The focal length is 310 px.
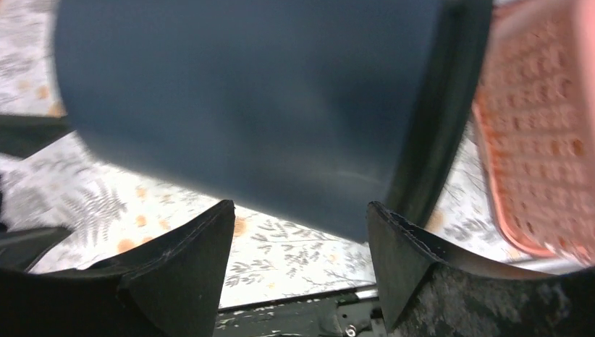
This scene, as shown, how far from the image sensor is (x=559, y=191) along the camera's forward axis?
9.92 inches

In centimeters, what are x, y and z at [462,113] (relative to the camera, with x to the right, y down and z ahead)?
(9.3, -3.1, 17.5)

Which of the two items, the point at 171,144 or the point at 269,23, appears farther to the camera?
the point at 171,144

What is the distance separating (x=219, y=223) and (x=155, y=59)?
5.45 inches

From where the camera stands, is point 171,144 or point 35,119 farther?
point 35,119

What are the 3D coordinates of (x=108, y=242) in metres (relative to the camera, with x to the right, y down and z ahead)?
(-0.296, 0.117, 0.490)

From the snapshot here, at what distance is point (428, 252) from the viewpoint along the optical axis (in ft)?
0.279

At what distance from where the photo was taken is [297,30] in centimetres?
18.2

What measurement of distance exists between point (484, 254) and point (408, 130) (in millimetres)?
293

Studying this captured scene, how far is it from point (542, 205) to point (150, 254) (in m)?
0.333

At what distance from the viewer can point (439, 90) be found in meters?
0.174

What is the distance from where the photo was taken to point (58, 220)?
0.505 metres

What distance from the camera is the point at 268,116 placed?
0.197m

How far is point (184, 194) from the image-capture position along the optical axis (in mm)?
456

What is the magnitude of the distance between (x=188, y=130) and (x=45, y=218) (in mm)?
460

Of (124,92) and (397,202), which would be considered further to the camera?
(124,92)

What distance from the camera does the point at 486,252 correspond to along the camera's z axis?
15.00 inches

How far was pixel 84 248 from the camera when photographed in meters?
0.501

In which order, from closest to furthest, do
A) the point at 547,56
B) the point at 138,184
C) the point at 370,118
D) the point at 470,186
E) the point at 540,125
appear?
the point at 370,118 < the point at 547,56 < the point at 540,125 < the point at 470,186 < the point at 138,184

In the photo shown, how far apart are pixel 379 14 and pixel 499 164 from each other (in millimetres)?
262

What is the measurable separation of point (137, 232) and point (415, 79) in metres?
0.459

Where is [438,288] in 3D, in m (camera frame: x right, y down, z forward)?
(0.032, 0.028, 0.071)

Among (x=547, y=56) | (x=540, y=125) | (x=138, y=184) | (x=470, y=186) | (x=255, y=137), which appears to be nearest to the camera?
(x=255, y=137)
